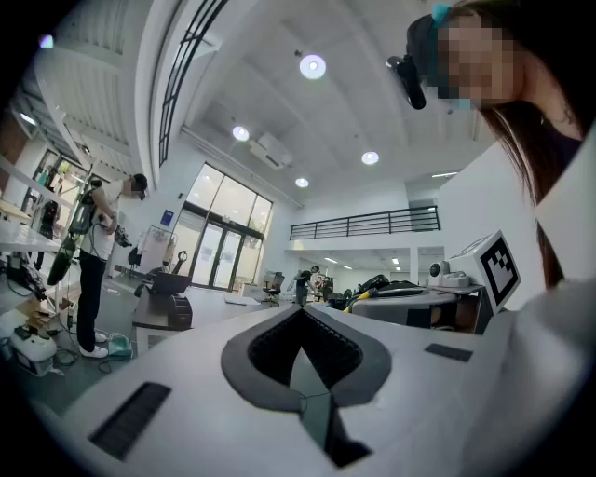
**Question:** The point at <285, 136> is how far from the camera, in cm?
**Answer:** 431.1

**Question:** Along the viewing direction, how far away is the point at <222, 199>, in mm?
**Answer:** 4776

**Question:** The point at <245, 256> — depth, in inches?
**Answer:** 210.6

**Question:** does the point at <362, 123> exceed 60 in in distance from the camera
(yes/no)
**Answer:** Yes.

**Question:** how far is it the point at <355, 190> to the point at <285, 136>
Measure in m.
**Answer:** 3.381

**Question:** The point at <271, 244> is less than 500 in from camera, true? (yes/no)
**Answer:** Yes.

